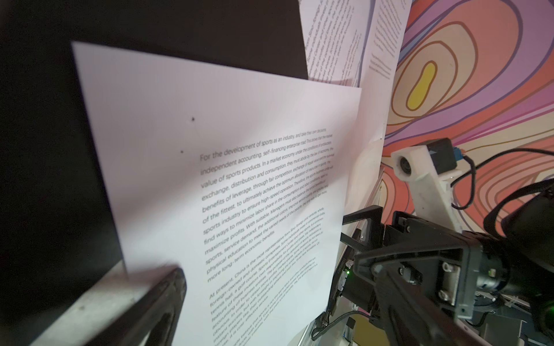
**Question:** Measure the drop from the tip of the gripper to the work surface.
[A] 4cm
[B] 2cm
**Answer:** [A] 4cm

